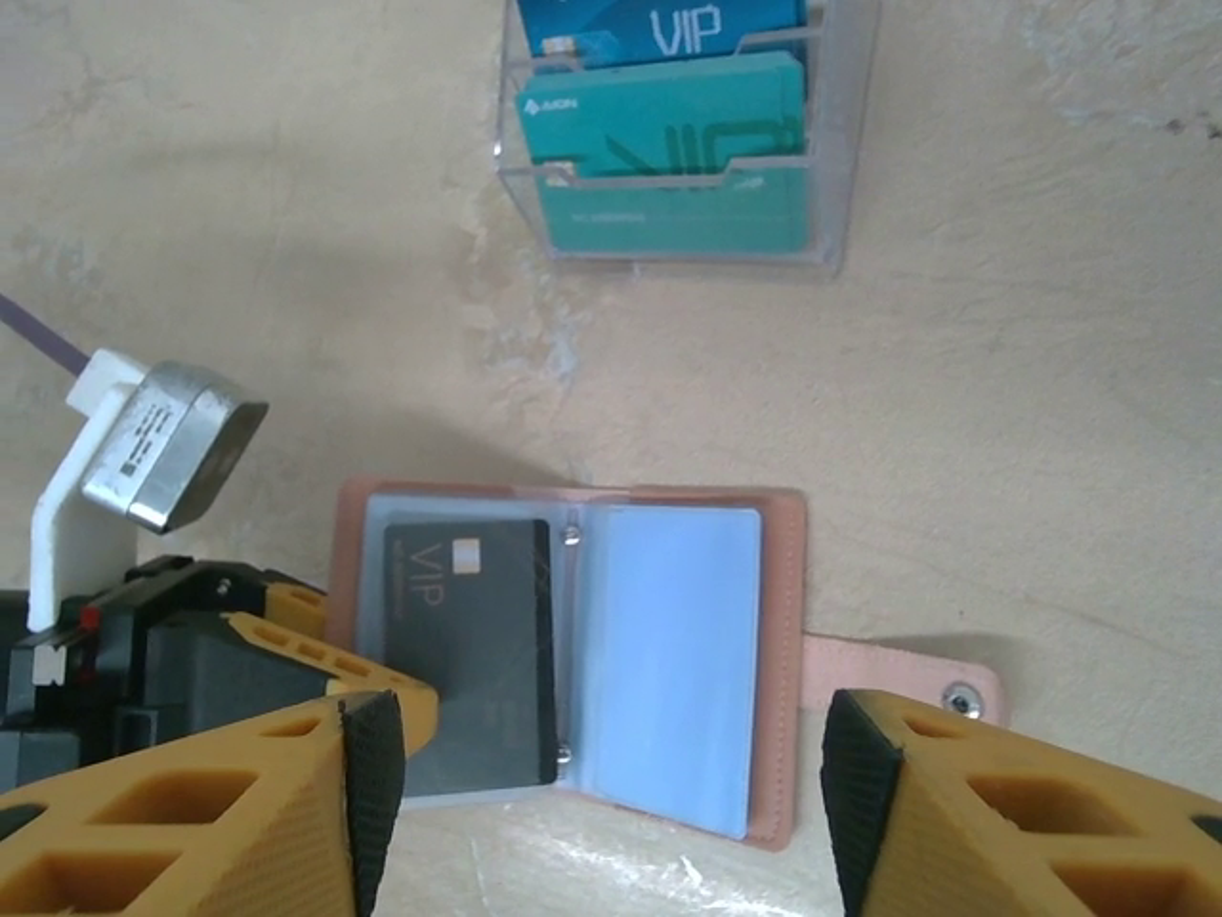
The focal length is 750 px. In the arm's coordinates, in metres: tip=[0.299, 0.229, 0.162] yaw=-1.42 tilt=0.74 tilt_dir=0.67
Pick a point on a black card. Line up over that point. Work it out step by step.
Black card: pixel (468, 583)
Going straight down, the gripper lands at: (818, 637)
Gap right in the image ~ -0.106 m
Gap up in the image ~ 0.016 m
Image right, in the arm's axes = (cos(yaw), sin(yaw)) = (cos(-1.42), sin(-1.42)) = (0.150, -0.989)
Image up, in the arm's axes = (-sin(yaw), cos(yaw)) = (0.989, 0.150)
Move = gap right * image right + gap up * image up = -0.106 * (0.150, -0.989) + 0.016 * (0.989, 0.150) = (0.000, 0.107) m
Goal = tip + move = (0.299, 0.229) + (0.000, 0.107) = (0.299, 0.336) m
Length of the move = sqrt(0.000**2 + 0.107**2) = 0.107 m
Lined up before moving (within 0.02 m)? 0.107 >= 0.02, so no
